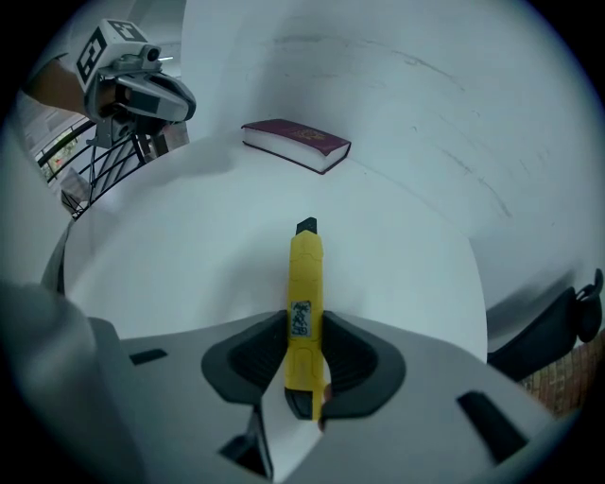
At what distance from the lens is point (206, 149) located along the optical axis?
271mm

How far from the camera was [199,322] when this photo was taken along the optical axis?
0.320 feet

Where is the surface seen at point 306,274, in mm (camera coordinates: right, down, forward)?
(1, 26, 109)

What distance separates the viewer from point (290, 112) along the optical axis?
12.99 inches

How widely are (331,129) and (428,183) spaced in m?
0.291

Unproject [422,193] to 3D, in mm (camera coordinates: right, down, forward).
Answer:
(310, -127, 306)

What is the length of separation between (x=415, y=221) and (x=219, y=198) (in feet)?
1.153

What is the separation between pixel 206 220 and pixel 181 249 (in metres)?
0.047

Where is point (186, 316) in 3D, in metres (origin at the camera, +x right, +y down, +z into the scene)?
(-0.105, 0.067, 0.097)

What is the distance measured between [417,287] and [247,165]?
13.56 inches

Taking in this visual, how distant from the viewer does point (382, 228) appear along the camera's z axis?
0.690 ft

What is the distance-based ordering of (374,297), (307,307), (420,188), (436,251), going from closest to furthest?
(307,307) < (374,297) < (436,251) < (420,188)

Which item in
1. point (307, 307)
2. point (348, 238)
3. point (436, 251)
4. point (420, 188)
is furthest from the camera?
point (420, 188)

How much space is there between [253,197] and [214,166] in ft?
0.433

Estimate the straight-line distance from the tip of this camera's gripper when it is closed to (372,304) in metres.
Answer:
0.086

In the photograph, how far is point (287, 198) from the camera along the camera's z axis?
0.208 meters

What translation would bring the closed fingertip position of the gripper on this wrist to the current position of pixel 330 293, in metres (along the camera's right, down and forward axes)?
(0.032, -0.001, 0.031)

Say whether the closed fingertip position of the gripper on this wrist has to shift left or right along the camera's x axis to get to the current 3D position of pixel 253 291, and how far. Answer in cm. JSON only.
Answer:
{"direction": "left", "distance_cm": 4.0}

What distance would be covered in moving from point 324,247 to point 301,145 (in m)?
0.204

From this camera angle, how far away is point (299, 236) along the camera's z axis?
0.118 meters

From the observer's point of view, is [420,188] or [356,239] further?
[420,188]

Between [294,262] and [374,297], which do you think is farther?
[374,297]

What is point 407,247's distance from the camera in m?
0.198

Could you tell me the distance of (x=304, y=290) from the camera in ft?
0.345

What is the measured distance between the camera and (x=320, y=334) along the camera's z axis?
0.097 metres

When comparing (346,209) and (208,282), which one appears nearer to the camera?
(208,282)

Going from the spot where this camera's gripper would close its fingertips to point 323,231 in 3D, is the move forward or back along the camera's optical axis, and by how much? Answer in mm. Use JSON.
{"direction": "forward", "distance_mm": 76}
